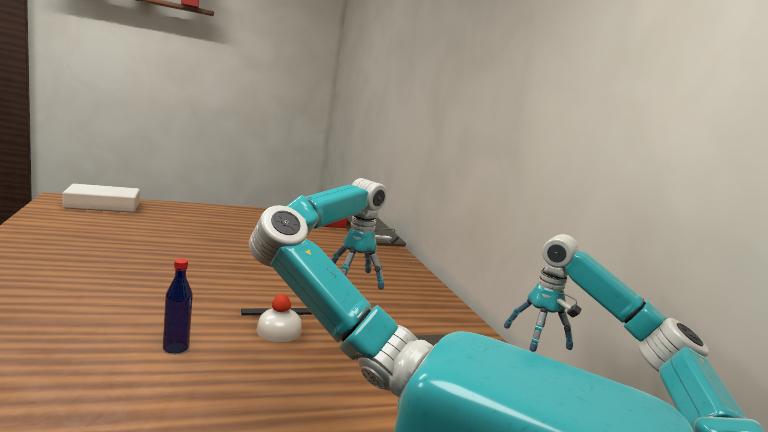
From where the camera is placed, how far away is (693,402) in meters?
0.799

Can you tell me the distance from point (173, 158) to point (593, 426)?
3.976 meters

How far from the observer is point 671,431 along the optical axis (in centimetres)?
66.8

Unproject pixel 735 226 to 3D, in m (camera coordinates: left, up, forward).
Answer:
(-0.750, -0.022, 1.016)

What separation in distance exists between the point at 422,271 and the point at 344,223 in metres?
0.631

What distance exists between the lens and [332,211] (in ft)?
3.353

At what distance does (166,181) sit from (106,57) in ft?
3.381

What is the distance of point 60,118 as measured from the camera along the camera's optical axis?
11.889 feet

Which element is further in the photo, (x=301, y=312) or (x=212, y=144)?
(x=212, y=144)

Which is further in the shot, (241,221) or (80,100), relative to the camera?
(80,100)

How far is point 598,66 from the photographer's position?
4.596 feet

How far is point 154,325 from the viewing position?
4.498 ft

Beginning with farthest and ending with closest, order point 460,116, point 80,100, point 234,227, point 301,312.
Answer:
point 80,100 → point 234,227 → point 460,116 → point 301,312

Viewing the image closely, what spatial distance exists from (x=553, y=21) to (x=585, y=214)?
0.675 meters

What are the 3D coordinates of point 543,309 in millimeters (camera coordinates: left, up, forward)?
(-362, -212, 1082)

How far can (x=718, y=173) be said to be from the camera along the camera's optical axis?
105.7cm

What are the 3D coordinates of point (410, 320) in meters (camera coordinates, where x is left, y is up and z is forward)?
(-0.093, -0.366, 1.669)

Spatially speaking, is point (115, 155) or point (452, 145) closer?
point (452, 145)

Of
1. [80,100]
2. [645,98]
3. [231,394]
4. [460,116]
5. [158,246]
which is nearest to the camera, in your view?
[231,394]

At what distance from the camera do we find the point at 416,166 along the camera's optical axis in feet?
8.333

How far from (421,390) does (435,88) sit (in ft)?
6.310

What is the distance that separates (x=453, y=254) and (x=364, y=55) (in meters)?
1.996

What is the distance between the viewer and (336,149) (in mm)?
4075
